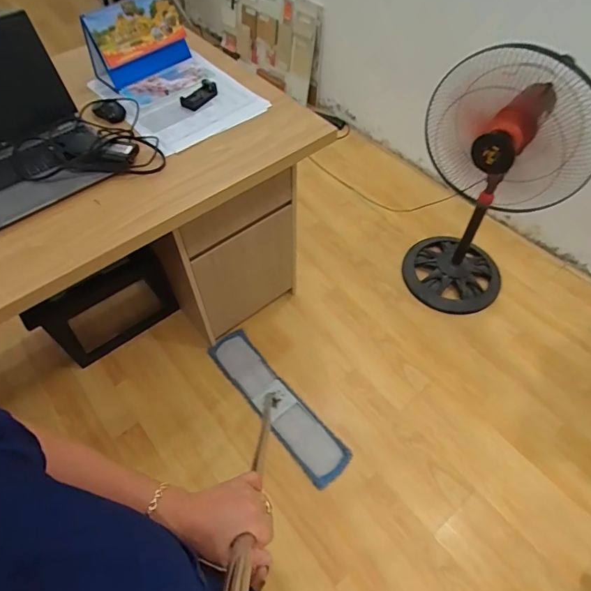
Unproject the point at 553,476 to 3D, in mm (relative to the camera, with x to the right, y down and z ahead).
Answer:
(775, 546, 1234)

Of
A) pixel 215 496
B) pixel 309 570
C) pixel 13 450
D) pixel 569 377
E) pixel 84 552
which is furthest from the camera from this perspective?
pixel 569 377

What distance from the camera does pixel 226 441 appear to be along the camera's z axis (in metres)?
1.302

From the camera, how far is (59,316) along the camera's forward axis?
1252 millimetres

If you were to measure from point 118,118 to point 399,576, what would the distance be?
1.417 metres

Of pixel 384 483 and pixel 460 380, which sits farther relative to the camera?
pixel 460 380

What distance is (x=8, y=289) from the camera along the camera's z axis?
723 millimetres

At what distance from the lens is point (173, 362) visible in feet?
4.862

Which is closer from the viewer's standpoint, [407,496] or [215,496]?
[215,496]

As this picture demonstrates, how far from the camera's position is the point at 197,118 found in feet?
3.422

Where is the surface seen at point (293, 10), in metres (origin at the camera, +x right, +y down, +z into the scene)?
(-0.010, -1.473, 2.208)

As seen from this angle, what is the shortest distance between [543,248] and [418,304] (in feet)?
1.938

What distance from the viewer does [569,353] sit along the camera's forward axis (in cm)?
143.9

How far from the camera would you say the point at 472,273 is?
5.296ft

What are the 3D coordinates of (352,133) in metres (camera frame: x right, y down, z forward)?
(0.306, -0.863, 2.256)

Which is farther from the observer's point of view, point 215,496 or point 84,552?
point 215,496

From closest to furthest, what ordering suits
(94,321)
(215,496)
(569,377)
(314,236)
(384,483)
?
(215,496), (384,483), (569,377), (94,321), (314,236)

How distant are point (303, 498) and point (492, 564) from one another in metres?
0.538

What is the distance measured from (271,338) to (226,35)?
75.28 inches

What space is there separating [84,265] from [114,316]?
0.856m

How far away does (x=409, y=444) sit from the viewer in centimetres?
130.6

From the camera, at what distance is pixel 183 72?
3.734ft

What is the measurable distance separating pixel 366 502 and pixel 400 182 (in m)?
1.388
